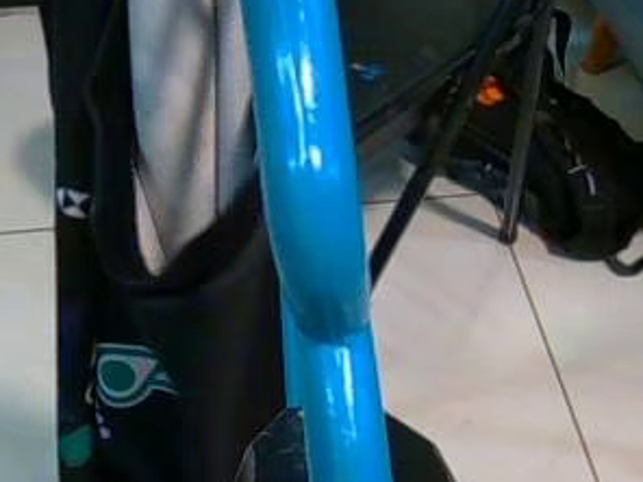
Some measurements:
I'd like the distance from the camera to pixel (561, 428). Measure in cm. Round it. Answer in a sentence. The distance from the camera to pixel (561, 428) is 98 centimetres.
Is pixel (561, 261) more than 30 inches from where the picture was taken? Yes.
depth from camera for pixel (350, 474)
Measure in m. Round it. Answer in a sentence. Relative to the camera, pixel (350, 474) sits at a depth of 0.06 metres.
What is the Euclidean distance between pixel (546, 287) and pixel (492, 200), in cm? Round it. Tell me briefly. Straight-line distance, pixel (546, 287) to pixel (492, 200): 15 centimetres.
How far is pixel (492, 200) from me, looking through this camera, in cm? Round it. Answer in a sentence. Pixel (492, 200) appears at a camera distance of 121 centimetres.
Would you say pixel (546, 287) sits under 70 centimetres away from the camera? No.
